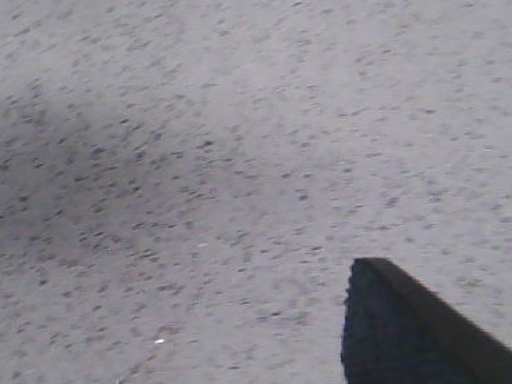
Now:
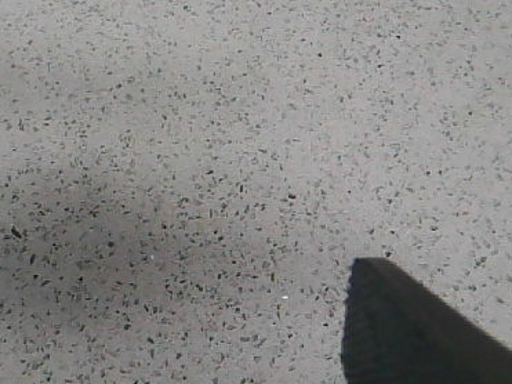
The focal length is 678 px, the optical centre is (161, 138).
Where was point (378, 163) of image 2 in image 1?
[295, 106]
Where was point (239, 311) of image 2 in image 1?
[154, 262]
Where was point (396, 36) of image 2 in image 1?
out of view
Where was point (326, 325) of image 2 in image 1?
[239, 271]
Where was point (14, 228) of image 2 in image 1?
out of view
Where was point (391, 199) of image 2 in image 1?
[306, 143]
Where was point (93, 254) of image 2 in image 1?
[3, 211]
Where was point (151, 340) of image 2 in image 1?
[65, 295]
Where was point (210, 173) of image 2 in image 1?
[124, 121]
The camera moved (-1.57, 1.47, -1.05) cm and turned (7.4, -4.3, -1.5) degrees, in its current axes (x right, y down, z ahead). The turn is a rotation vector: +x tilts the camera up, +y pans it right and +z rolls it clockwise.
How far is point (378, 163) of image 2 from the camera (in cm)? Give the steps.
Match in image 1: (295, 106)
Lens distortion: small
Without the rotation = (295, 106) rotated by (-7.4, 4.3, 1.5) degrees = (349, 198)
Shift in y = 198 − 163 = 35 px
Pixels from centre = 198 − 138 = 60 px
Depth = (focal length × move down − pixels from centre × move ahead) / shift = (678 × 1.47 − 60 × (-1.05)) / 35 = (996.66 − (-63)) / 35 = 1059.66 / 35 = 30.3 cm
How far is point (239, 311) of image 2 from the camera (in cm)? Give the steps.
Match in image 1: (154, 262)
Lens distortion: small
Without the rotation = (154, 262) rotated by (-7.4, 4.3, 1.5) degrees = (201, 356)
Shift in y = 356 − 311 = 45 px
Pixels from centre = 356 − 138 = 218 px
Depth = (focal length × move down − pixels from centre × move ahead) / shift = (678 × 1.47 − 218 × (-1.05)) / 45 = (996.66 − (-228.9)) / 45 = 1225.56 / 45 = 27.2 cm
